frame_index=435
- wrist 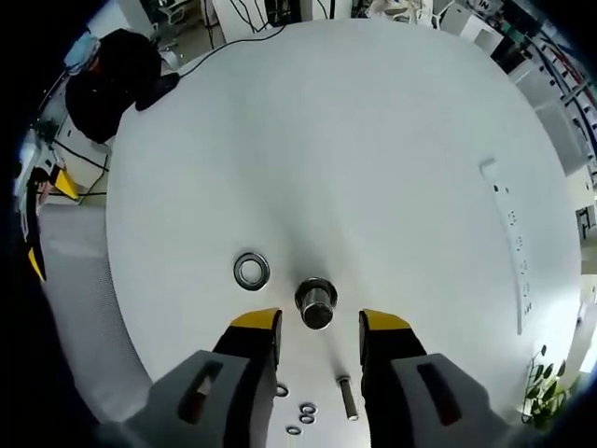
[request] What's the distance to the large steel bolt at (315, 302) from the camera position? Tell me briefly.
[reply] It's roughly 115 millimetres from the lens.
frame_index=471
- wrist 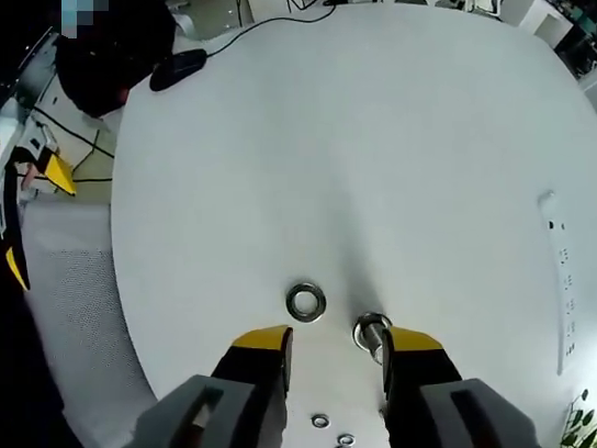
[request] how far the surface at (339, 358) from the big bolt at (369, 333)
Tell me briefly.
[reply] It's about 43 millimetres.
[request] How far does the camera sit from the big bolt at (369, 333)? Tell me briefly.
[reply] Depth: 174 millimetres.
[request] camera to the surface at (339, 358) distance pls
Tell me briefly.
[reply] Roughly 189 millimetres from the viewpoint.
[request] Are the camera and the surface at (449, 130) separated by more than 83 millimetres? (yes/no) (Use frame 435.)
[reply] Yes
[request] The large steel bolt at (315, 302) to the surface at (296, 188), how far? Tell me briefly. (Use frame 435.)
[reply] Looks like 116 millimetres.
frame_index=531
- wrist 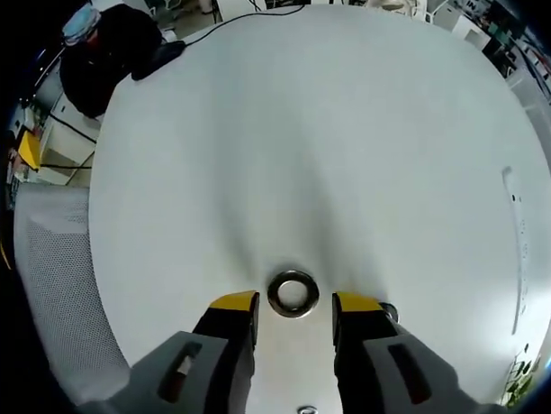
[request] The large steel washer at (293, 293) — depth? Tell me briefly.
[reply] Approximately 127 millimetres.
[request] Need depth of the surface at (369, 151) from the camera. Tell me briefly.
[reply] Close to 142 millimetres.
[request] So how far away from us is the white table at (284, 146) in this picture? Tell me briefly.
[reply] Its depth is about 151 millimetres.
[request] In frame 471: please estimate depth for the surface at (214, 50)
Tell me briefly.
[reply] Maybe 291 millimetres.
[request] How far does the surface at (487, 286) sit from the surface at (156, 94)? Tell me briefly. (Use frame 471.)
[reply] Just about 532 millimetres.
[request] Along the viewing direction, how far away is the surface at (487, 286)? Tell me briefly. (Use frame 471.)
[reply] Approximately 178 millimetres.
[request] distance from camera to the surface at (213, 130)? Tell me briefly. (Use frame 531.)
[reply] It's about 163 millimetres away.
